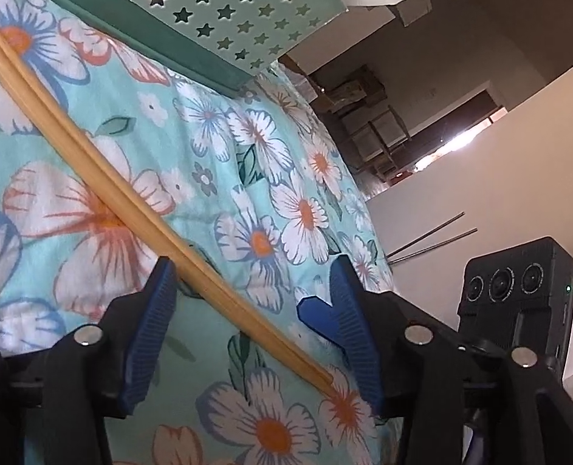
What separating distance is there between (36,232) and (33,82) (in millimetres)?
53

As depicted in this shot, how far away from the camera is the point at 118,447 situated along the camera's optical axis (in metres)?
0.083

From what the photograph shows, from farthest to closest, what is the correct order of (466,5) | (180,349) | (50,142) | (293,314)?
(466,5) > (293,314) > (180,349) > (50,142)

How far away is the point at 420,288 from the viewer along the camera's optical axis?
2.380m

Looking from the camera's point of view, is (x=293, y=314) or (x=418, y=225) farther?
(x=418, y=225)

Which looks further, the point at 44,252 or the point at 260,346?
the point at 260,346

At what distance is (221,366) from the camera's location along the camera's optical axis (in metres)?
0.134

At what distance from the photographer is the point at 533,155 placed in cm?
209.7

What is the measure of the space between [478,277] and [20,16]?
0.289 m

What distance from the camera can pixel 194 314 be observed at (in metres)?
0.135

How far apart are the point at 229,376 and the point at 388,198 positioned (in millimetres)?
2640

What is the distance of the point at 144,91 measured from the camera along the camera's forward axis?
0.156 metres

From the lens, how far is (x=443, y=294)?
7.504 ft

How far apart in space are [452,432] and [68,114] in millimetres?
143

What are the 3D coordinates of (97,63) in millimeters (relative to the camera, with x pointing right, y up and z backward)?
(-80, 70, -131)

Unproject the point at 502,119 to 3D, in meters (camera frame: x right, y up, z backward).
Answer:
(1.566, 0.734, -2.263)

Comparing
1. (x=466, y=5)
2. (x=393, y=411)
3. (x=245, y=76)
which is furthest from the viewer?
(x=466, y=5)

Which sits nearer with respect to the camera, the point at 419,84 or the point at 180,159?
the point at 180,159

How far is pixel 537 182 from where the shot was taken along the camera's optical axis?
2059mm

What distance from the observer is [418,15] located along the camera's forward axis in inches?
23.00

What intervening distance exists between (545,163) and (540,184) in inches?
5.93

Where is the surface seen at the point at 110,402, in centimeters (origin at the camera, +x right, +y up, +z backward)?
(-3.4, -3.6, -6.4)

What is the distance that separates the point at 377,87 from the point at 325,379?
4606 mm
